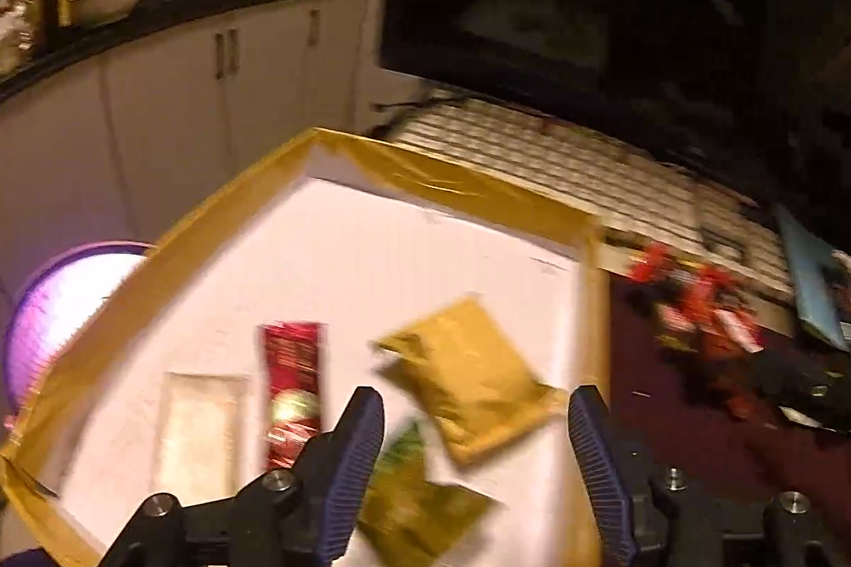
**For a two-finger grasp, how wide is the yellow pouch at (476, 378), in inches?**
Around 2.9 in

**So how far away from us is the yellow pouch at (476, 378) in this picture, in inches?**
Around 7.6 in

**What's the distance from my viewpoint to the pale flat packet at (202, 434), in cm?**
Around 15.1 cm

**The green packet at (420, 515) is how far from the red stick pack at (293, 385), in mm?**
Around 88 mm

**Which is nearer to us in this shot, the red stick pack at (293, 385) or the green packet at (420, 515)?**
The green packet

